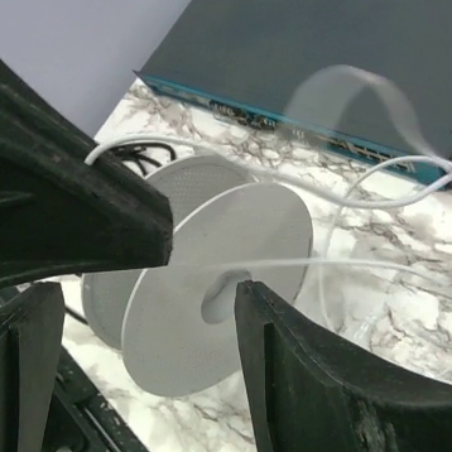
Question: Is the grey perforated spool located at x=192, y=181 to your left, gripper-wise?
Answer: no

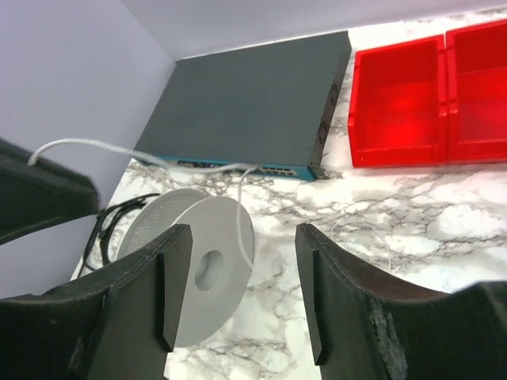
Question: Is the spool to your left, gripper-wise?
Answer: yes

